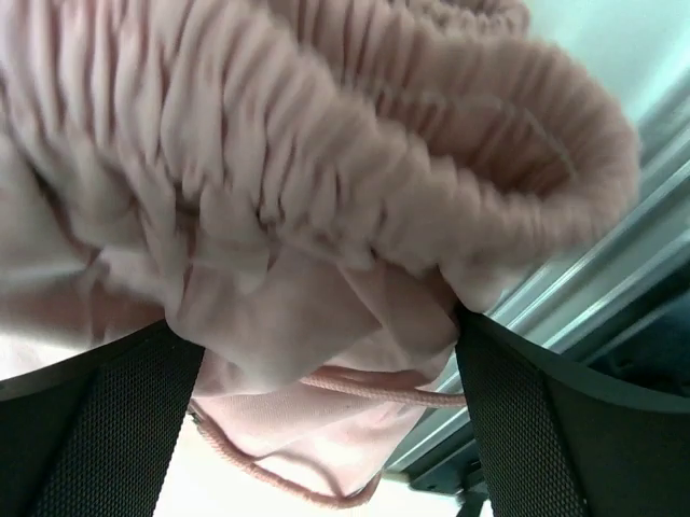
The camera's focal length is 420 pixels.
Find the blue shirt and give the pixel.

No blue shirt visible

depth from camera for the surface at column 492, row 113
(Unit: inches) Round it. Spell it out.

Three inches

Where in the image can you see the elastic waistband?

column 323, row 162

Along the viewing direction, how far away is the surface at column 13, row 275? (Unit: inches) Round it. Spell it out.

Four inches

